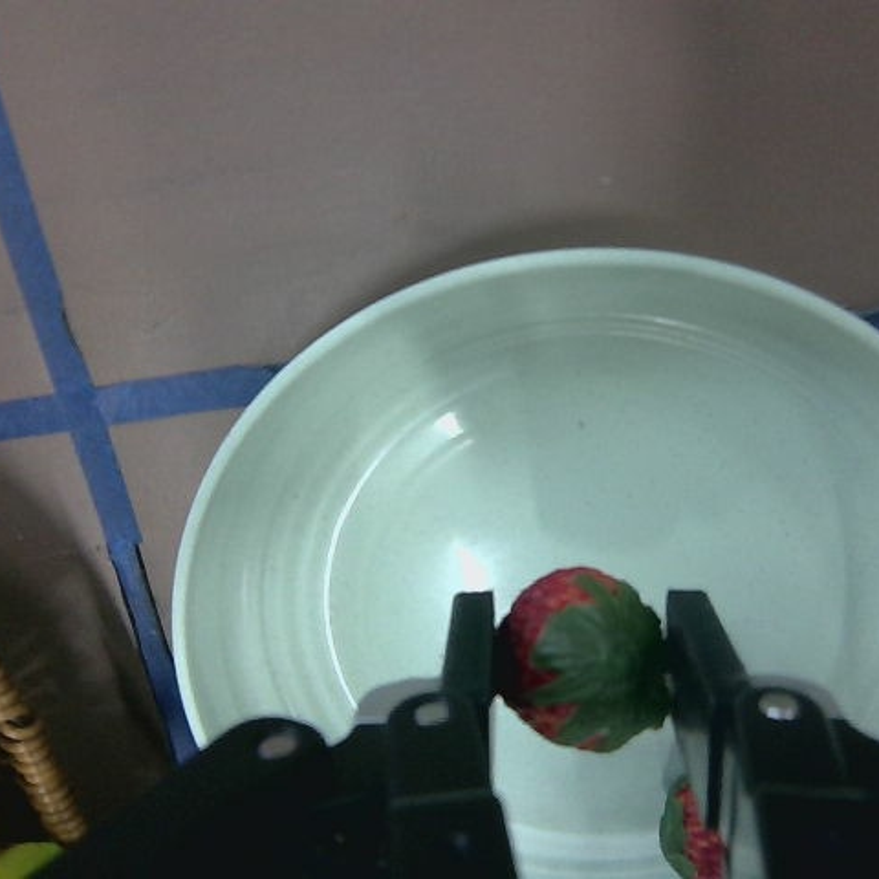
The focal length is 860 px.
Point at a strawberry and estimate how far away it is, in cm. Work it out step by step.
Pixel: (583, 676)
Edge pixels: (584, 568), (584, 748)
Apparent size = 748 − 568 = 180 px
Physical size ≈ 3.1 cm
Depth = focal length × physical size ÷ apparent size = 860 × 3.1 ÷ 180 = 14.8 cm
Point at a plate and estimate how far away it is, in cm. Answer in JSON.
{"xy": [660, 420], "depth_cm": 19.9}
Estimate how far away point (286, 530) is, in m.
0.206
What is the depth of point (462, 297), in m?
0.173
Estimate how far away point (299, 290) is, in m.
0.197
